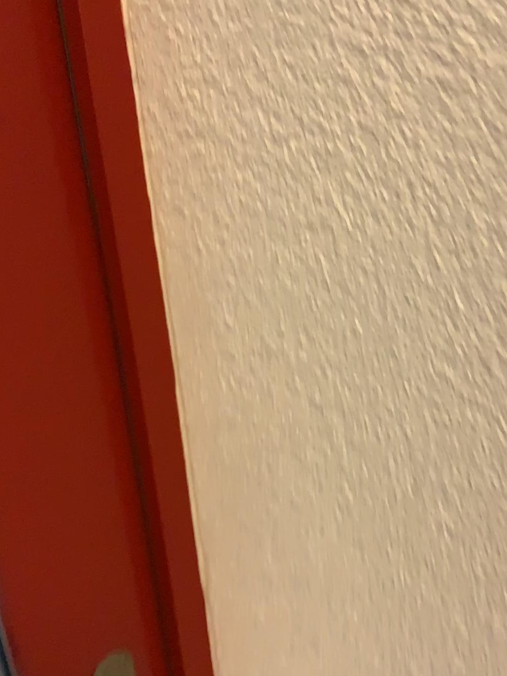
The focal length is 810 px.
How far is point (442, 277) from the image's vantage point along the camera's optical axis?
377mm

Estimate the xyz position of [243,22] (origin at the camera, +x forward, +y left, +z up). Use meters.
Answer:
(0.41, 0.00, 0.16)

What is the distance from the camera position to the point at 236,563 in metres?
0.59

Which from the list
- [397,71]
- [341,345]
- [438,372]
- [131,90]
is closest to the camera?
[397,71]

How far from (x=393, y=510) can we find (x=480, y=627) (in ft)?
0.25

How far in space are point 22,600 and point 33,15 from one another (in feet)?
1.16

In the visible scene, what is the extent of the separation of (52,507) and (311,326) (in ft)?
0.74

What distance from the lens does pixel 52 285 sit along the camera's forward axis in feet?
1.65

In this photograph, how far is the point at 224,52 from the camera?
0.42m

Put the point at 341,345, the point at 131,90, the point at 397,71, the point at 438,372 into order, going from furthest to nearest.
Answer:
the point at 131,90
the point at 341,345
the point at 438,372
the point at 397,71

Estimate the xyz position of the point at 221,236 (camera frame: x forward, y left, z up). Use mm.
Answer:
(470, 19, 58)

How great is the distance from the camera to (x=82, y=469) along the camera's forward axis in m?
0.55

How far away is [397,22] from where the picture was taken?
0.35 meters

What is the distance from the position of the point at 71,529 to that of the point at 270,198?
276 mm

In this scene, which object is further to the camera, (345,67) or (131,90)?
(131,90)

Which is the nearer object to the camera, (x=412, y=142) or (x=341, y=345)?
(x=412, y=142)

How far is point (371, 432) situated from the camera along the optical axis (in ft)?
1.42

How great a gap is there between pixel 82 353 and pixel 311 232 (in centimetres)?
19

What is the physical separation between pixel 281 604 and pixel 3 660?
0.62ft

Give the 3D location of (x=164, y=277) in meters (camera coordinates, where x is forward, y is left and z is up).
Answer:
(0.53, 0.06, 0.04)

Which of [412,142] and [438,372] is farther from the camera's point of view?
[438,372]

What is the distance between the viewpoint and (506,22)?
12.4 inches

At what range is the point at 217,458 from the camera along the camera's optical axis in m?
0.54
